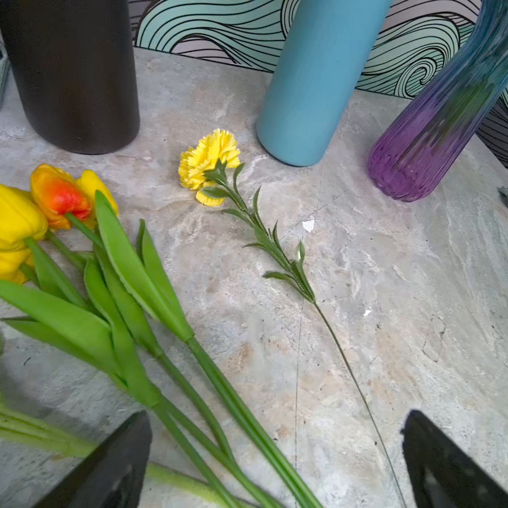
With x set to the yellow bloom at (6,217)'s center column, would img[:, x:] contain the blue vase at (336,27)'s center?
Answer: Yes
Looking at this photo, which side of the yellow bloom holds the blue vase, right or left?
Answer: Right
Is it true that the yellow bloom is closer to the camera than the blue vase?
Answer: Yes
